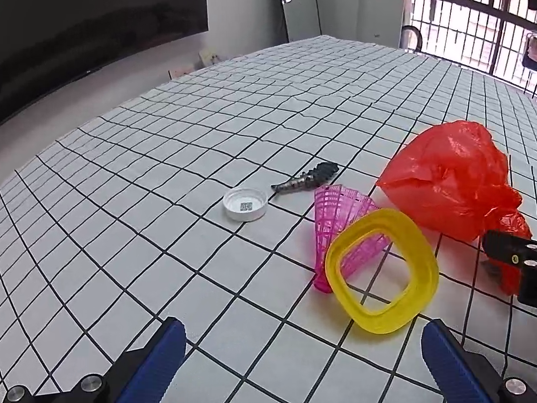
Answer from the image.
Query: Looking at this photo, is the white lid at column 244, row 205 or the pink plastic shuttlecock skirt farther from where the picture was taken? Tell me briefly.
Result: The more distant is the white lid.
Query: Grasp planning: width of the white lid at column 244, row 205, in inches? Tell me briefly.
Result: Around 1.6 inches across.
